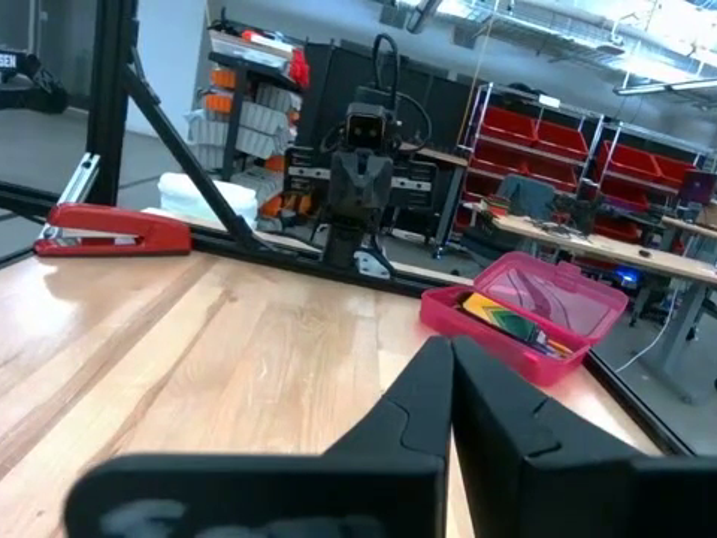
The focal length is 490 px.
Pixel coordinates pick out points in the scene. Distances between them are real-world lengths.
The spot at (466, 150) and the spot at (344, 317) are 3.82 metres apart.
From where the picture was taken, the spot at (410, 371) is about 0.08 metres away.
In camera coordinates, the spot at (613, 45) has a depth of 4.46 metres.
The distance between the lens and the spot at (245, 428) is 0.38 metres.
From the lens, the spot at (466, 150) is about 4.16 metres away.
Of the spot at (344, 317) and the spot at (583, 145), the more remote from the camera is the spot at (583, 145).
